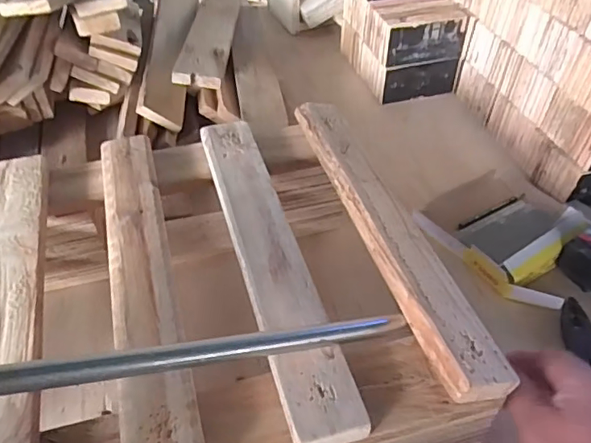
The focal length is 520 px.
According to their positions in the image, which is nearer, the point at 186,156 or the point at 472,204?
the point at 186,156

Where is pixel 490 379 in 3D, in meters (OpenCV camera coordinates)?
(0.125, 0.101, 0.339)

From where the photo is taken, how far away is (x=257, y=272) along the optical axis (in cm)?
40.8

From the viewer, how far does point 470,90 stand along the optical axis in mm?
817

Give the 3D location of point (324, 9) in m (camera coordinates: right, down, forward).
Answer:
(0.051, -0.388, 0.985)

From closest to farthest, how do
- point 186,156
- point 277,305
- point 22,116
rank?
point 277,305, point 186,156, point 22,116

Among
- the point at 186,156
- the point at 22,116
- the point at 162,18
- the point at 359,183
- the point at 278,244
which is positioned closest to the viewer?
the point at 278,244

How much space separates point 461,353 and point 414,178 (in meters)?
0.395

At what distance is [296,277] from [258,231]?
0.060 m

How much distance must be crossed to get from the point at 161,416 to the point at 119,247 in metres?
0.162

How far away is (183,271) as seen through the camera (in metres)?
0.574

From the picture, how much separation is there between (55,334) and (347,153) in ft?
1.128

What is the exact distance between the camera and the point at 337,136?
54.1cm

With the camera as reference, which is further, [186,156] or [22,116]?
[22,116]

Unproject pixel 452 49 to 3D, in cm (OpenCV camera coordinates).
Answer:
(23.2, -25.6, 80.9)

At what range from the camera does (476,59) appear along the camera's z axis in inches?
31.27

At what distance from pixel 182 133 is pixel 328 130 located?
0.244 m

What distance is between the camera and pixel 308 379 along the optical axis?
0.341 metres

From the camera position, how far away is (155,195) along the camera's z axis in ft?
1.575

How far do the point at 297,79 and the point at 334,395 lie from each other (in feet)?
2.154

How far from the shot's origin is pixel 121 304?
0.386 m

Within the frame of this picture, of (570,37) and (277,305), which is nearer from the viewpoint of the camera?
(277,305)

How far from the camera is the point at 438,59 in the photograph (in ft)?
2.678
